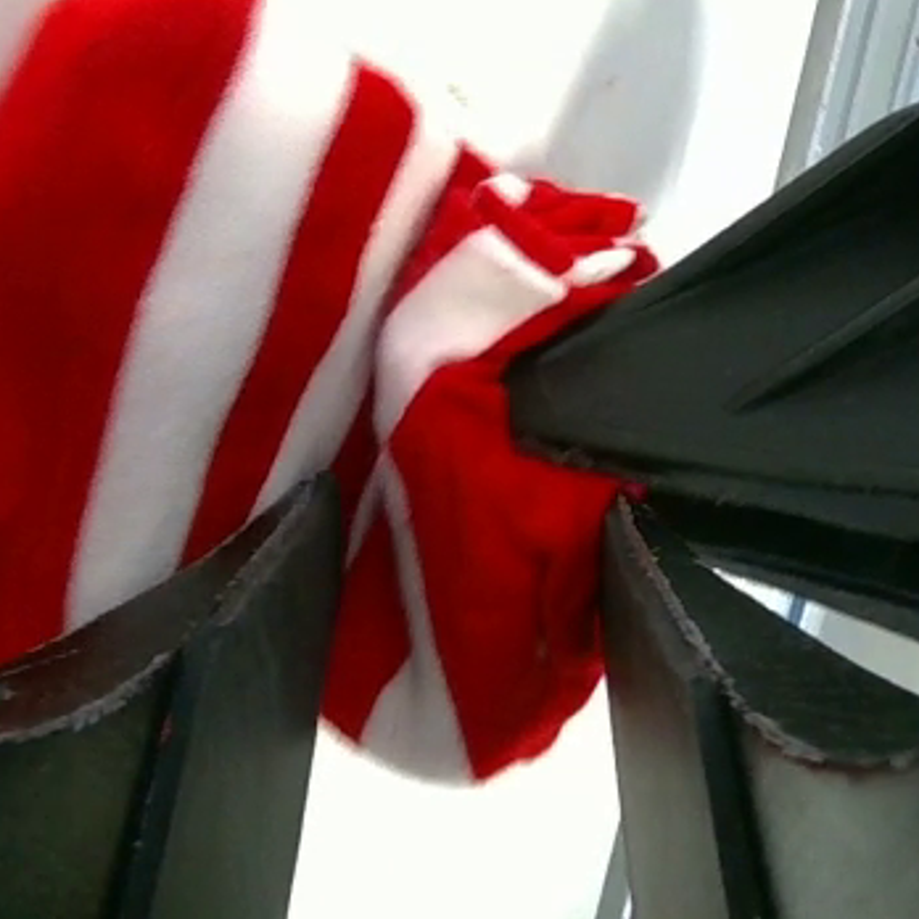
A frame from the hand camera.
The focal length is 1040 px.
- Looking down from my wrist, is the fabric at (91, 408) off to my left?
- Yep
